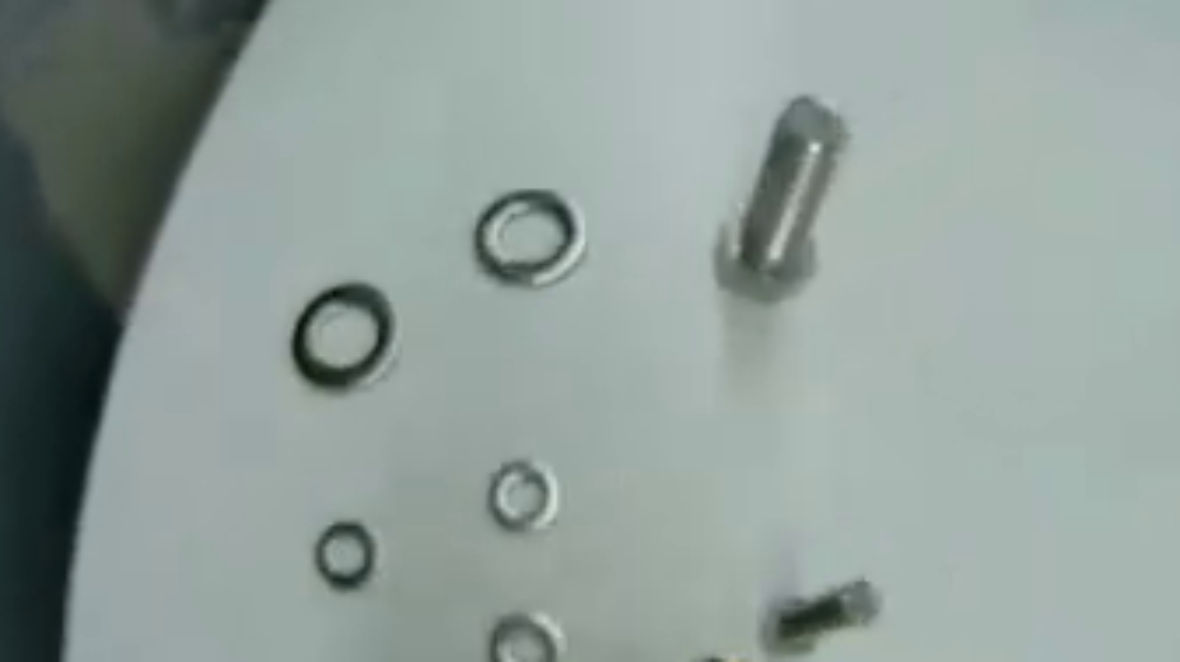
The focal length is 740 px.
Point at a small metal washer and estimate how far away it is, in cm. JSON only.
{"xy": [533, 201], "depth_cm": 23.7}
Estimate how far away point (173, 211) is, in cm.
22.2
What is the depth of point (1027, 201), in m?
0.27
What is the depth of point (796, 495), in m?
0.21
